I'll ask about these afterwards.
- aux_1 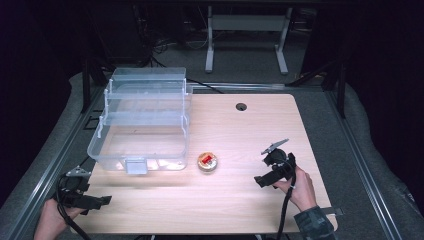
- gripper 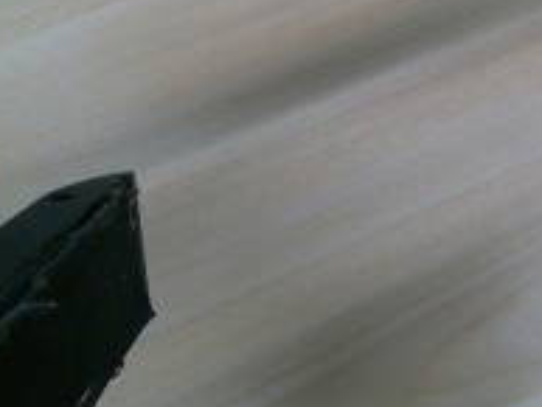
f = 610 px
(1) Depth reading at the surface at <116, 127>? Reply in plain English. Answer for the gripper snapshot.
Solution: About 16.0 centimetres from the camera.
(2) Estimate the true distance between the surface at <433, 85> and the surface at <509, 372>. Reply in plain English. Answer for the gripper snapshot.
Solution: approx 7.4 centimetres
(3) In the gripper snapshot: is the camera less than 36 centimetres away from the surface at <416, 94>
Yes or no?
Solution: Yes.
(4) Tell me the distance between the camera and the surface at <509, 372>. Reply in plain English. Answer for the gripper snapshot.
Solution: The surface at <509, 372> sits about 14.2 centimetres away.
